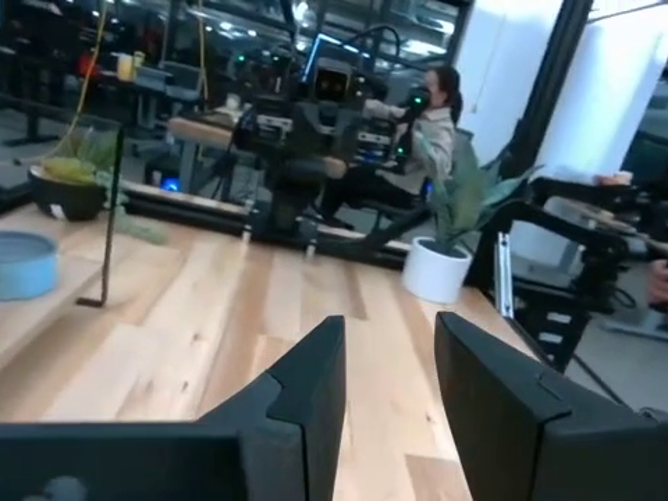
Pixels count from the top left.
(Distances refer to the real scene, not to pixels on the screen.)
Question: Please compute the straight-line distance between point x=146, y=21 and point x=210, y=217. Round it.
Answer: 358 centimetres

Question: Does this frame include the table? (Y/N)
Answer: Y

